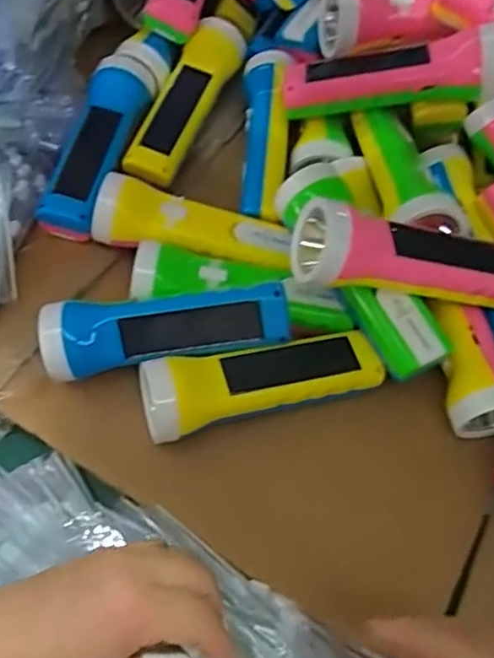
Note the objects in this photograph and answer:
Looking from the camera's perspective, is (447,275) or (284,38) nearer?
(447,275)

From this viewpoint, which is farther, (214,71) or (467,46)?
(214,71)

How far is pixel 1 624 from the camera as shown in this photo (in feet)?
0.926

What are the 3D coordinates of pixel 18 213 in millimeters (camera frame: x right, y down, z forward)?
(-175, -89, 474)

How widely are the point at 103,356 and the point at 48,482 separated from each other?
0.088m

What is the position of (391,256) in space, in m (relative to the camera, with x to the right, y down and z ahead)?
(0.088, -0.044, 0.385)

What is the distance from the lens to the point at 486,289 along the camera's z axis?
0.412m

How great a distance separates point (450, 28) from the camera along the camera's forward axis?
0.480m

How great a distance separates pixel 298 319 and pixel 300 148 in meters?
0.150

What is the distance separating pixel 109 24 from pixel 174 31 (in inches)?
4.31

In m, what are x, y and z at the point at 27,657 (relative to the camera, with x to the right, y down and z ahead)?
(-0.096, 0.144, 0.273)

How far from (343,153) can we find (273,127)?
0.209 feet

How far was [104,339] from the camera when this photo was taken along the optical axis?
0.416m

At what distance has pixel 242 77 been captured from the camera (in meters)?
0.544

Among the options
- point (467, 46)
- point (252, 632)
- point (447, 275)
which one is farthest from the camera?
point (467, 46)

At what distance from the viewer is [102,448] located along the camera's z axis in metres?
0.437

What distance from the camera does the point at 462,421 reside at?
40.9 centimetres

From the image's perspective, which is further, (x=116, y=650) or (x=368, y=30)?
(x=368, y=30)

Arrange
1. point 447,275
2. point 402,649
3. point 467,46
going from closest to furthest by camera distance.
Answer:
point 402,649 → point 447,275 → point 467,46

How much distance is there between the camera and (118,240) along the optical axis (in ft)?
1.536

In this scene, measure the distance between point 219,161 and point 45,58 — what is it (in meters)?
0.164

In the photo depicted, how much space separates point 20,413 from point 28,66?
0.875 feet

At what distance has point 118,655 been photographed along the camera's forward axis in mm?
281
